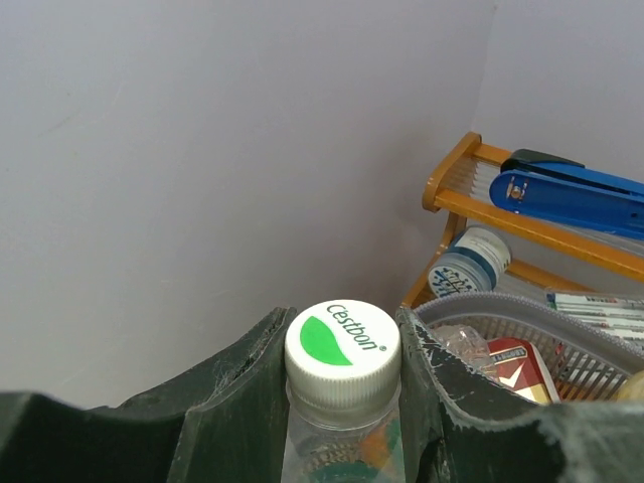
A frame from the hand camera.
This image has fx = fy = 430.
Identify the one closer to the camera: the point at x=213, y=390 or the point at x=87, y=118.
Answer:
The point at x=213, y=390.
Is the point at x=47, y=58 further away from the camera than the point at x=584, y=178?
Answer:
No.
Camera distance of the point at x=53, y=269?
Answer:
245 millimeters.
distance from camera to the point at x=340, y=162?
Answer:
382 millimeters.
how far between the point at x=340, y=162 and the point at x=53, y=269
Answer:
226 millimeters.
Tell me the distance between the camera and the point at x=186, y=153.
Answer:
270 millimeters.
